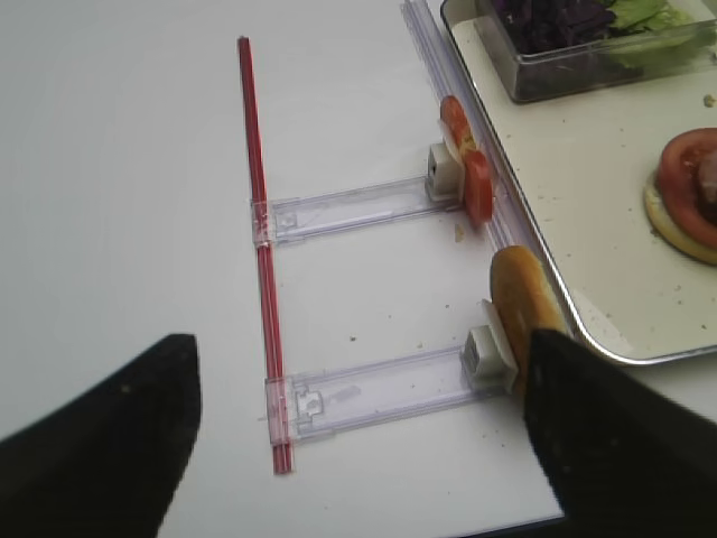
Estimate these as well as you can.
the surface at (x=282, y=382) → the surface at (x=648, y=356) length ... 22.0 cm
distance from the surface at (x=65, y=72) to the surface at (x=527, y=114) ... 42.5 cm
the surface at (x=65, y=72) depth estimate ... 52.4 cm
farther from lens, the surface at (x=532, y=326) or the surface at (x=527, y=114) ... the surface at (x=527, y=114)
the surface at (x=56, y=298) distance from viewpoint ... 38.6 cm
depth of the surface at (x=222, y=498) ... 30.7 cm
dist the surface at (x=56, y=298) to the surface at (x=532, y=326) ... 31.9 cm
